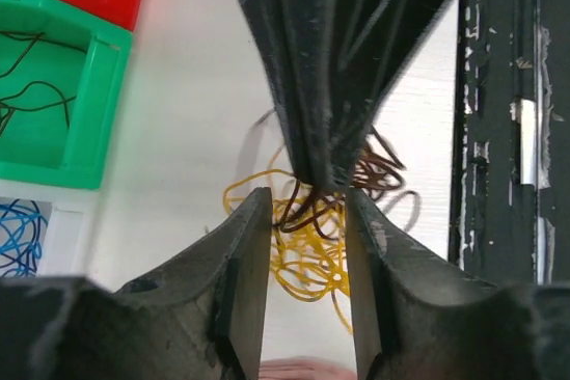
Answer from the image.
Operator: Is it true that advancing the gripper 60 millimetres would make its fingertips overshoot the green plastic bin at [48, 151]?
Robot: No.
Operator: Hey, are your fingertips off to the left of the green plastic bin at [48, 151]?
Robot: No.
